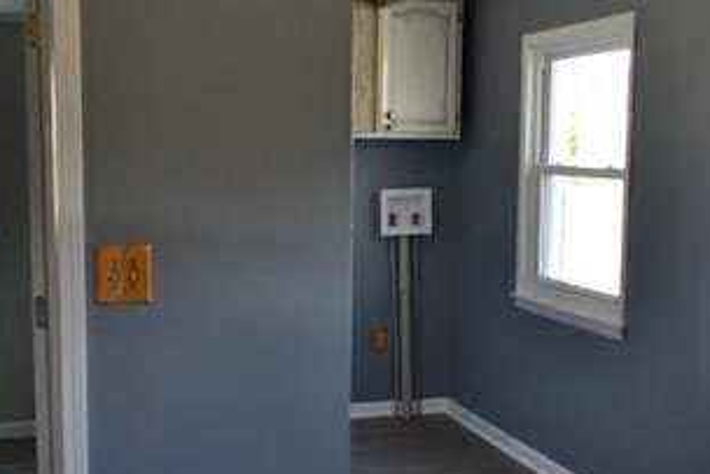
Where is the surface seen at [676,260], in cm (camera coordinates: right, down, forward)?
(118, 9, 429)

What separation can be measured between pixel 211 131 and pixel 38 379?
31.1 inches

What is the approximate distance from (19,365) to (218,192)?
12.0ft

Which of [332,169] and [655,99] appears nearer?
[332,169]

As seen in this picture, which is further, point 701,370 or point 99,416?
point 701,370

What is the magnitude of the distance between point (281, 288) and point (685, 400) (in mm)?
2039

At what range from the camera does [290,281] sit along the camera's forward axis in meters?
2.79

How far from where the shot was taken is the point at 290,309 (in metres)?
2.79

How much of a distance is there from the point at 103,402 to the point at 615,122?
2.89m

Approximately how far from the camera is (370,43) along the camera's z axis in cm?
533

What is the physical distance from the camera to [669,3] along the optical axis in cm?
432

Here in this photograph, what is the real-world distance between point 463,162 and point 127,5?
150 inches

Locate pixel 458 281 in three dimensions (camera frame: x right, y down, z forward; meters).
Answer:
(0.57, 0.24, 6.36)

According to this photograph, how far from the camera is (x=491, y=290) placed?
5.94 metres

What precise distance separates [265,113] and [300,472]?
878 mm

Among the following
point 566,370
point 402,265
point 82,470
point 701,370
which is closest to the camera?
point 82,470

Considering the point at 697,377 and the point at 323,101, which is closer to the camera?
the point at 323,101

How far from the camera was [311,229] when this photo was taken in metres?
2.79

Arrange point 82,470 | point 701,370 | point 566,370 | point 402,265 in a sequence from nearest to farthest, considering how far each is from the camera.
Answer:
point 82,470 < point 701,370 < point 566,370 < point 402,265

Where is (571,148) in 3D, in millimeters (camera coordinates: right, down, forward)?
(970, -396, 5263)

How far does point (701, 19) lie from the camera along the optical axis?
412 centimetres

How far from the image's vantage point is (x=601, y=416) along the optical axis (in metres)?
4.81

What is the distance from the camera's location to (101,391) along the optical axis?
2.69 metres
